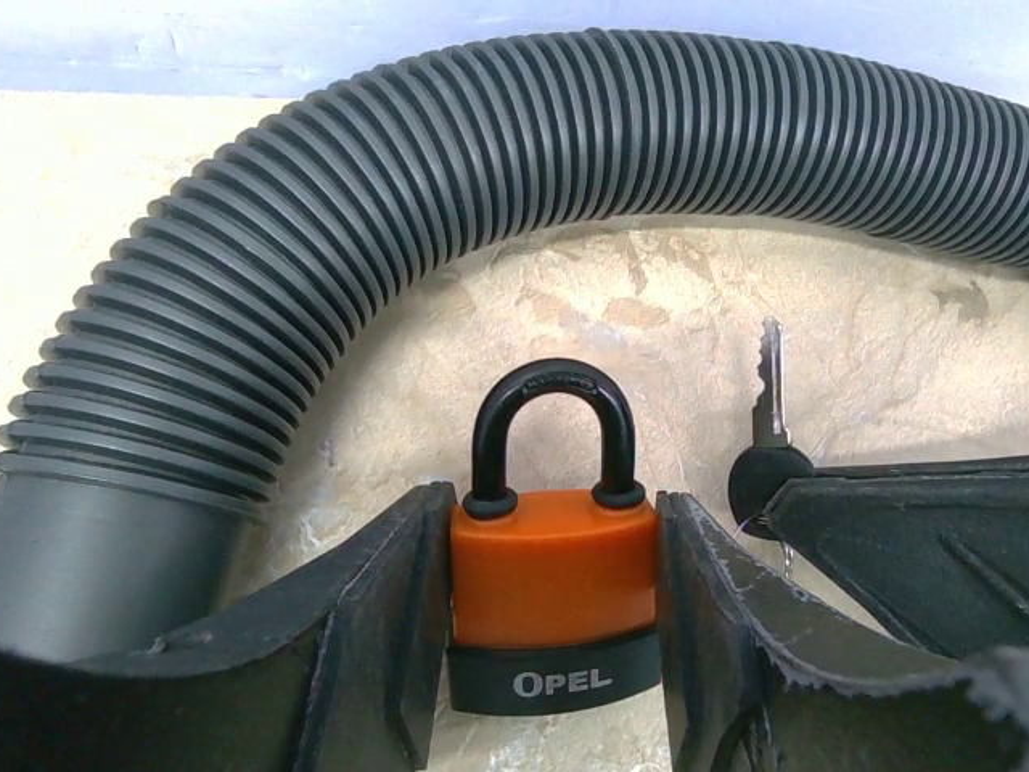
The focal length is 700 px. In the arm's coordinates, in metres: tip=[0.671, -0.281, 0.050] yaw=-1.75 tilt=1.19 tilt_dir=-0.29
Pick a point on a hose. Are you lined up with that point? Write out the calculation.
Hose: pixel (499, 137)
Where the gripper would land if lowered straight down: (556, 503)
Gap right in the picture ≈ -0.019 m
Gap up in the picture ≈ 0.076 m
Picture right, in the arm's axes = (cos(yaw), sin(yaw)) = (cos(-1.75), sin(-1.75)) = (-0.178, -0.984)
Picture up, in the arm's axes = (-sin(yaw), cos(yaw)) = (0.984, -0.178)
Move = gap right × picture right + gap up × picture up = -0.019 × (-0.178, -0.984) + 0.076 × (0.984, -0.178) = (0.078, 0.005) m
New position = tip + move = (0.671, -0.281) + (0.078, 0.005) = (0.749, -0.276) m
Distance to move = √(0.078² + 0.005²) = 0.078 m
Lined up (within 0.02 m)? 0.078 ≥ 0.02, so no
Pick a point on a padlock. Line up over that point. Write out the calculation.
Padlock: pixel (550, 547)
Where the gripper would land if lowered straight down: (556, 503)
Gap right in the picture ≈ -0.005 m
Gap up in the picture ≈ -0.011 m
Picture right, in the arm's axes = (cos(yaw), sin(yaw)) = (cos(-1.75), sin(-1.75)) = (-0.178, -0.984)
Picture up, in the arm's axes = (-sin(yaw), cos(yaw)) = (0.984, -0.178)
Move = gap right × picture right + gap up × picture up = -0.005 × (-0.178, -0.984) + (-0.011) × (0.984, -0.178) = (-0.010, 0.007) m
New position = tip + move = (0.671, -0.281) + (-0.010, 0.007) = (0.661, -0.274) m
Distance to move = √((-0.010)² + 0.007²) = 0.012 m
Already lined up (within 0.02 m)? 0.012 < 0.02, so yes
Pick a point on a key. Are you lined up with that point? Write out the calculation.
Key: pixel (769, 465)
Where the gripper would land if lowered straight down: (556, 503)
Gap right in the picture ≈ 0.052 m
Gap up in the picture ≈ 0.012 m
Picture right, in the arm's axes = (cos(yaw), sin(yaw)) = (cos(-1.75), sin(-1.75)) = (-0.178, -0.984)
Picture up, in the arm's axes = (-sin(yaw), cos(yaw)) = (0.984, -0.178)
Move = gap right × picture right + gap up × picture up = 0.052 × (-0.178, -0.984) + 0.012 × (0.984, -0.178) = (0.003, -0.053) m
New position = tip + move = (0.671, -0.281) + (0.003, -0.053) = (0.674, -0.334) m
Distance to move = √(0.003² + (-0.053)²) = 0.053 m
Lined up (within 0.02 m)? 0.053 ≥ 0.02, so no
